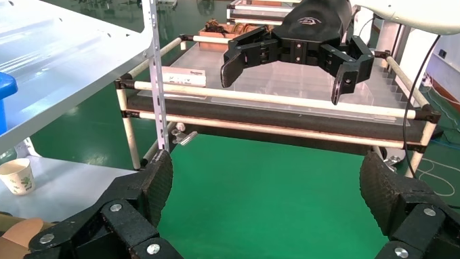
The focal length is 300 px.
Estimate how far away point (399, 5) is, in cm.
50.6
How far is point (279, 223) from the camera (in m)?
0.590
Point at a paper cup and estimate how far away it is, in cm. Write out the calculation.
Position in the image: (15, 171)
Opposite edges: (11, 161), (19, 194)
Size in pixels = sqrt((19 - 11)^2 + (194 - 161)^2) = 34 px
Real size: about 9.0 cm
Distance = focal length * real size / size in pixels = 300 * 9.0 / 34 = 79.4 cm
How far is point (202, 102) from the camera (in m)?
1.035
